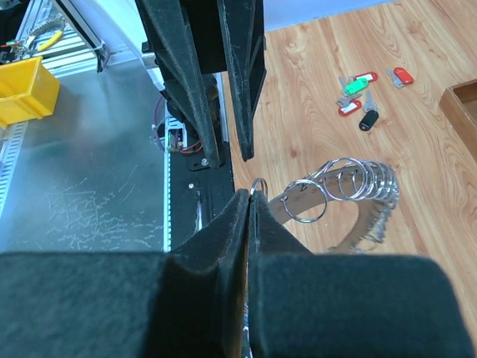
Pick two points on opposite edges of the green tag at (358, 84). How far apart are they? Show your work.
True size ≈ 5.0 cm
Endpoints: (346, 92), (367, 79)
Apparent size = √((367 − 346)² + (92 − 79)²) = 25 px
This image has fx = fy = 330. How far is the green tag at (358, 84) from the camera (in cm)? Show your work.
Depth = focal length × true size / apparent size = 330 × 5.0 / 25 = 66.0 cm
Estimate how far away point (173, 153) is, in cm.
63.3
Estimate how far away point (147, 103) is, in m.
0.714
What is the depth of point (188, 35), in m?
0.152
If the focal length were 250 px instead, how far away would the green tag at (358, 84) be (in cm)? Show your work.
Depth = focal length × true size / apparent size = 250 × 5.0 / 25 = 50.0 cm
